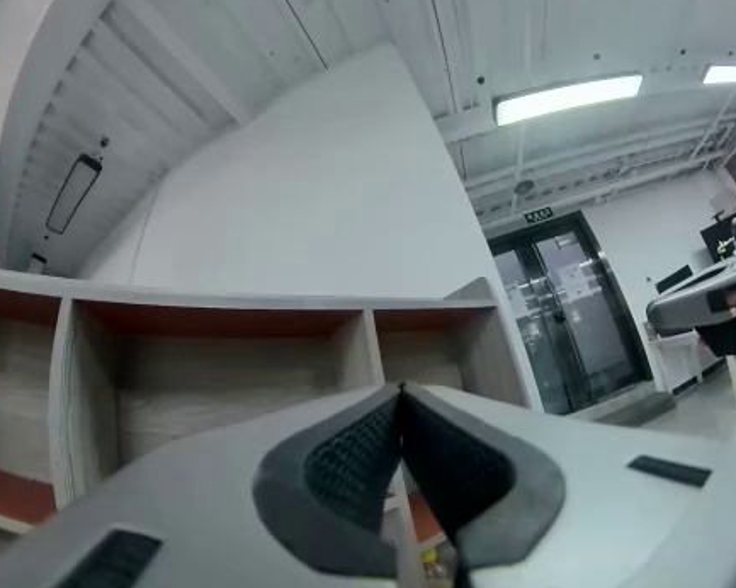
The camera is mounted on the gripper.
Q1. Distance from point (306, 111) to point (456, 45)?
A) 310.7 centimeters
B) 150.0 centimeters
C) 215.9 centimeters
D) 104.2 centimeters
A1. D)

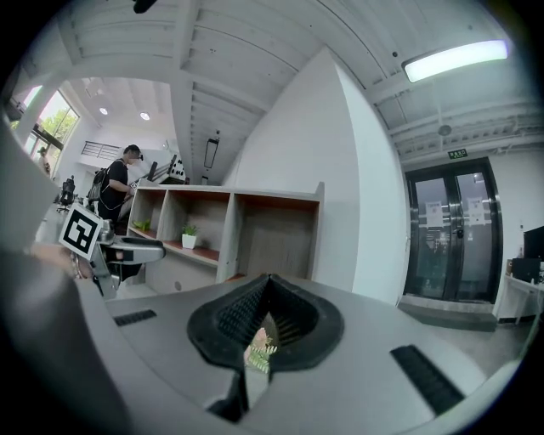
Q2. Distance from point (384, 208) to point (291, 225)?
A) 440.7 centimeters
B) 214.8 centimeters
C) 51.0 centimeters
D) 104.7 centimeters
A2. C)

